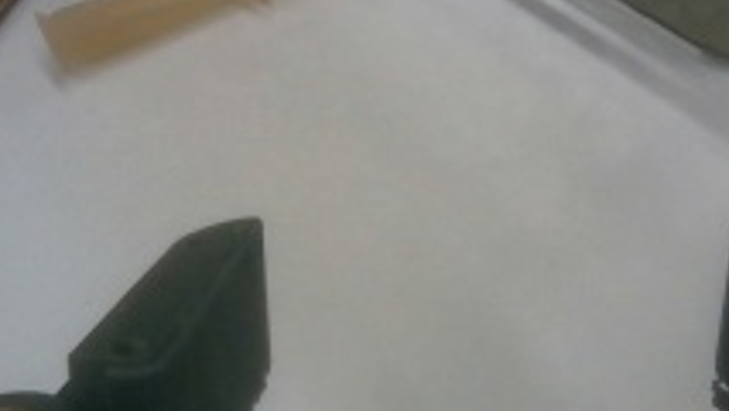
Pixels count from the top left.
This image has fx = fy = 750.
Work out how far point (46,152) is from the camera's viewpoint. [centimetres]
24.5 centimetres
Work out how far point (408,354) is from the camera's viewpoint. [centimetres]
18.7 centimetres
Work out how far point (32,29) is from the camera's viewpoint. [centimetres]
28.3 centimetres
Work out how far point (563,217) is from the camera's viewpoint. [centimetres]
20.5 centimetres
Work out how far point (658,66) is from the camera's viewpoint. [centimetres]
23.3 centimetres
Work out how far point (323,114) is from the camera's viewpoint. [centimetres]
23.9 centimetres
